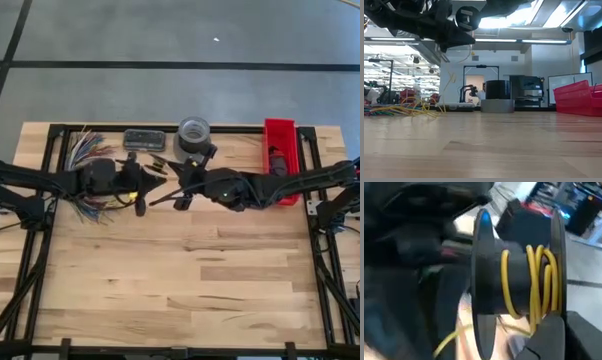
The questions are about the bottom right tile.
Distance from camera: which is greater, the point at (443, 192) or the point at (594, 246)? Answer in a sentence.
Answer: It's the point at (594, 246).
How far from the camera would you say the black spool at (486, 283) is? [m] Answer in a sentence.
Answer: It's roughly 0.125 m from the lens.
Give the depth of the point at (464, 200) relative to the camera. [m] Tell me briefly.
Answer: Roughly 0.153 m from the viewpoint.
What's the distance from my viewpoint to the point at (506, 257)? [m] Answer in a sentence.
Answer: That's 0.125 m.
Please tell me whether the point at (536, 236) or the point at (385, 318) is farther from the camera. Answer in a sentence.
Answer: The point at (536, 236) sits farther back.
